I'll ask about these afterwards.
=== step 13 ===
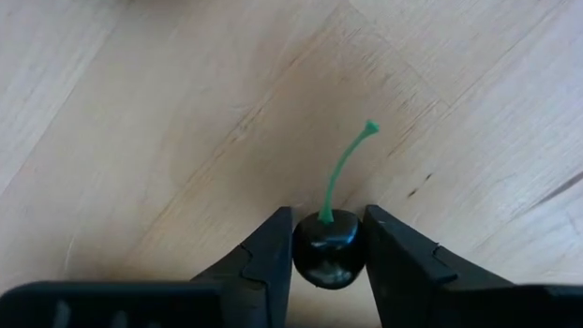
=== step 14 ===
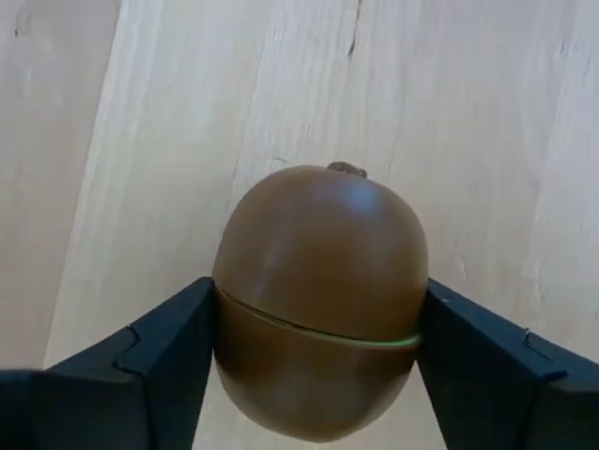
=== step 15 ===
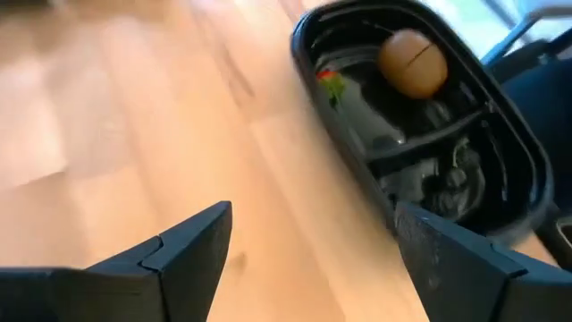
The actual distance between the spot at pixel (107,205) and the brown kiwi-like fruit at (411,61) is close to 0.272 m.
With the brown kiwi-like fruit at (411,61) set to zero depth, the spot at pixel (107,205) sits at -0.039 m.
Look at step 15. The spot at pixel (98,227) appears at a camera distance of 0.205 m.
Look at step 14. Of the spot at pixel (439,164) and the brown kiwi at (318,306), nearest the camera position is the brown kiwi at (318,306).
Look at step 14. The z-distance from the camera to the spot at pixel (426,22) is 0.128 m.
